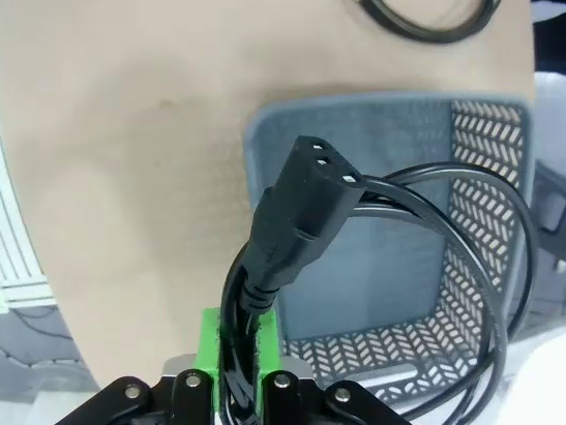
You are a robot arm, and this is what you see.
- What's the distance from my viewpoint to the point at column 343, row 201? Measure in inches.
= 3.8
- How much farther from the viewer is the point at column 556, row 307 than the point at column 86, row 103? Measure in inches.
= 54.5
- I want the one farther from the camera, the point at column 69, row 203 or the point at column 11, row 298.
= point at column 11, row 298
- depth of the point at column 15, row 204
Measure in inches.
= 18.8
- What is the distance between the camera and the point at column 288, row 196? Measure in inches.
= 4.0
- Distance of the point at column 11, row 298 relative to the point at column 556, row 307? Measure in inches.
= 94.2
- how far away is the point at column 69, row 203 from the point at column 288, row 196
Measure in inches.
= 13.2
